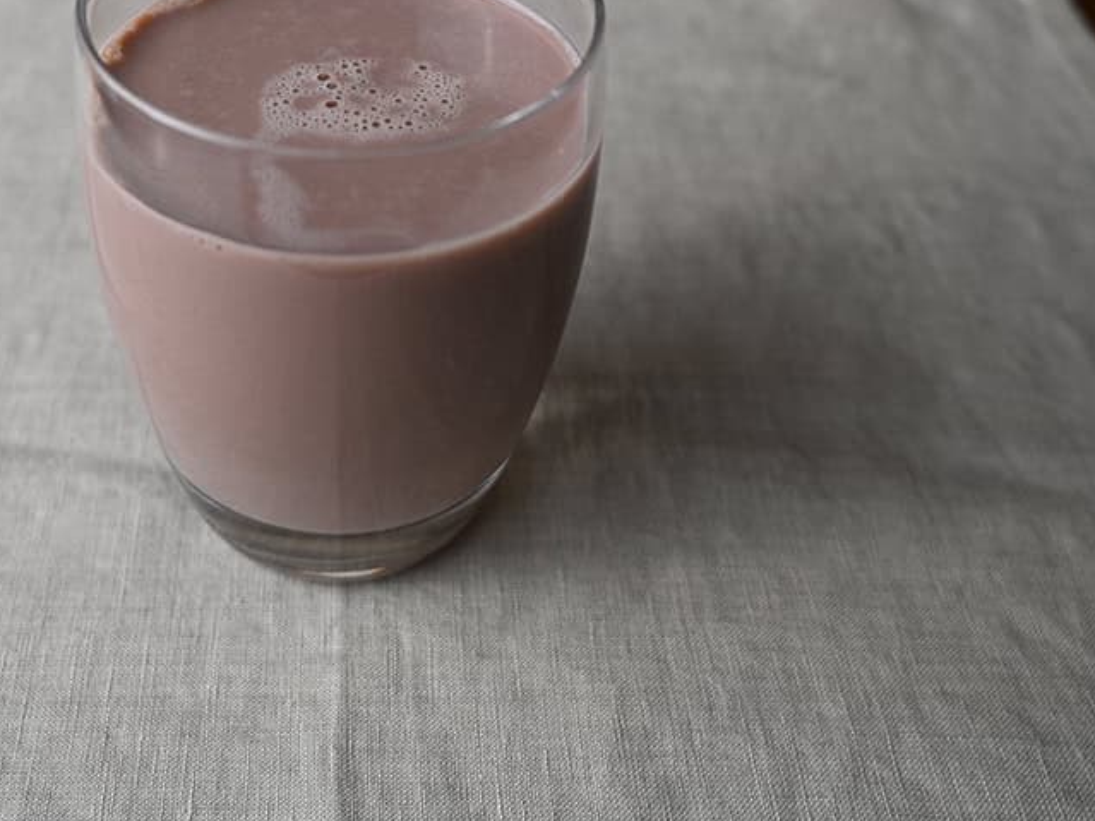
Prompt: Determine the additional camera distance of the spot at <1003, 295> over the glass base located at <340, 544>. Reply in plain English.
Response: The gap is 6.4 centimetres.

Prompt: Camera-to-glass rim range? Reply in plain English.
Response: The glass rim sits about 33.0 centimetres away.

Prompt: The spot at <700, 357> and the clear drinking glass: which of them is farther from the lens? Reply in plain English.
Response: The spot at <700, 357> sits farther back.

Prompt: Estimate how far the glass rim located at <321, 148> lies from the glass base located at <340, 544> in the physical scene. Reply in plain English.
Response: ~8.7 centimetres

